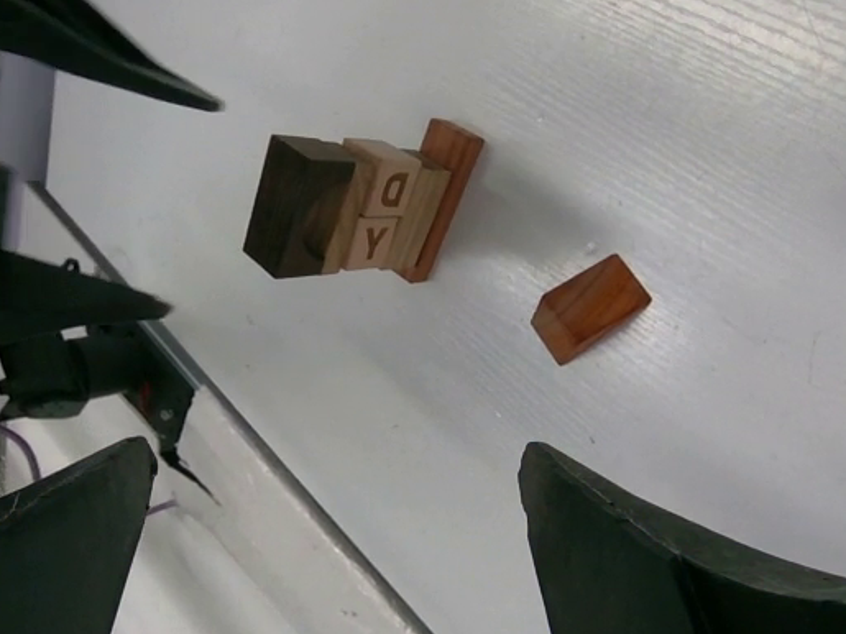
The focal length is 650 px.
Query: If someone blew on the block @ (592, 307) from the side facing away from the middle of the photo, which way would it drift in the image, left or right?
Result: left
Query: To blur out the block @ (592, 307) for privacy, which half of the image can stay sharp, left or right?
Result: left
